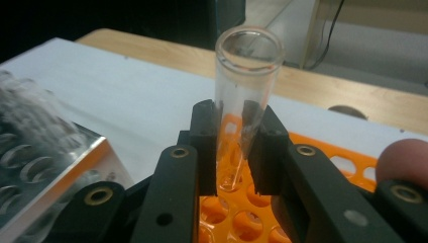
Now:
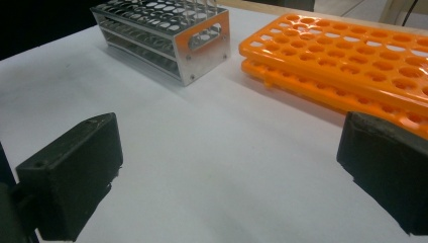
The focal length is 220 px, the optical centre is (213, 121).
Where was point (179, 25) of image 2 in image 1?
out of view
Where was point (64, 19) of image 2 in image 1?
out of view
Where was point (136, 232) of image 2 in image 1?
out of view
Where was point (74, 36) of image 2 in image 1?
out of view
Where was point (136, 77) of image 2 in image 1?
out of view
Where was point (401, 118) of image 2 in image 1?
out of view
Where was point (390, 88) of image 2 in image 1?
out of view
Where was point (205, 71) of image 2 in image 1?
out of view
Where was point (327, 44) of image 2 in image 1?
hidden
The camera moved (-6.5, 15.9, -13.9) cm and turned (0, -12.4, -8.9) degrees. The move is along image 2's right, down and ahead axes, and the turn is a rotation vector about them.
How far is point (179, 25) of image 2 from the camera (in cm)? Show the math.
Match in image 1: out of view, so can't triangulate
Estimated depth ≈ 28.2 cm
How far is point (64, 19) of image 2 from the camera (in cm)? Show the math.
Match in image 1: out of view, so can't triangulate
Estimated depth ≈ 57.3 cm
